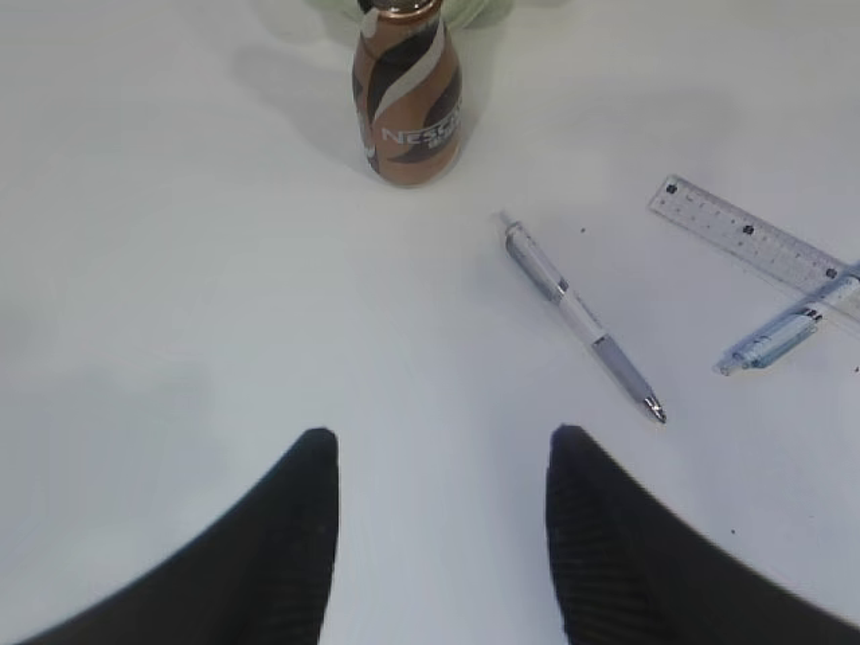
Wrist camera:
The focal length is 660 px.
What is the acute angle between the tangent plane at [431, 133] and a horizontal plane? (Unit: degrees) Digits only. 87
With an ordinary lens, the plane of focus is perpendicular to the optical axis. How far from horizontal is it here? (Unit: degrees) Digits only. 15
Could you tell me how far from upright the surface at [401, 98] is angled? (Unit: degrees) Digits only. 11
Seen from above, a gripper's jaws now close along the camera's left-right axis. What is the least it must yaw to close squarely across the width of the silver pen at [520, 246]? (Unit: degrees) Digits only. 33
